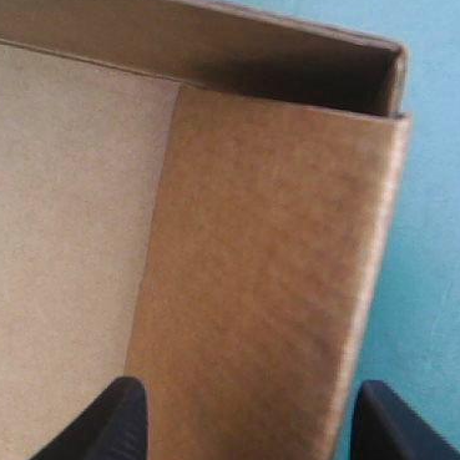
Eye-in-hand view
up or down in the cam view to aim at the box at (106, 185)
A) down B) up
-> B
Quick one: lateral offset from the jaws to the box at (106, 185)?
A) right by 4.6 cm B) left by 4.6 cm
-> B
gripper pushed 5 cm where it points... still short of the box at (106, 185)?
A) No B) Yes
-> B
